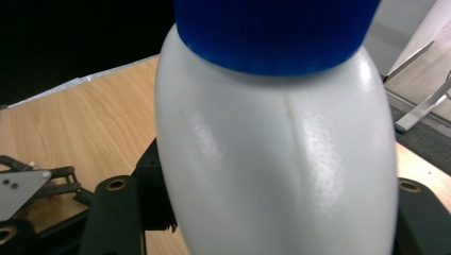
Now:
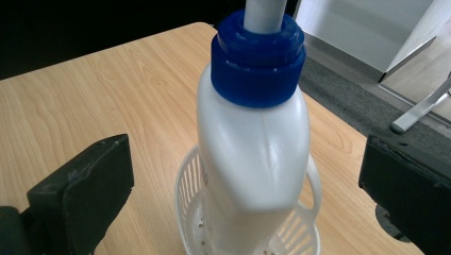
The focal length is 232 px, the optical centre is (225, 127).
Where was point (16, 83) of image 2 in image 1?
[82, 89]
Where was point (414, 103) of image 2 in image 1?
[415, 104]
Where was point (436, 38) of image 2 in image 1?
[434, 43]
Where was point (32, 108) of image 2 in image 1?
[101, 110]
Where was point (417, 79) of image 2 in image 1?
[417, 81]
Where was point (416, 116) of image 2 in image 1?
[417, 116]
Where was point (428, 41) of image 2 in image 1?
[426, 46]
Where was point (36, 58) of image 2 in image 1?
[63, 66]
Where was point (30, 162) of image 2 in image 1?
[111, 153]
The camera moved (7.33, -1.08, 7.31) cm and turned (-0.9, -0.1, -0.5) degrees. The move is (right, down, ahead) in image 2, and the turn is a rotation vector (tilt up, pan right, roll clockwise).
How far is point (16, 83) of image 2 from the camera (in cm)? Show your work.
In image 1: (82, 89)
Lens distortion: small
Without the rotation = (82, 89) rotated by (0.9, 0.1, 0.5) degrees = (83, 84)
Disparity in x = 83 - 16 = 67 px
Pixels from centre = 83 - 225 = -142 px
Depth = (focal length * move right - pixels from centre * move ahead) / disparity = (232 * 7.33 - (-142) * 7.31) / 67 = (1700.56 - (-1038.02)) / 67 = 2738.58 / 67 = 40.9 cm
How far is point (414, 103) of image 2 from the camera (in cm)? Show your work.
In image 1: (415, 104)
Lens distortion: small
Without the rotation = (415, 104) rotated by (0.9, 0.1, 0.5) degrees = (416, 102)
Disparity in x = 416 - 414 = 2 px, too small to triangulate
Depth by eye: about 131.9 cm
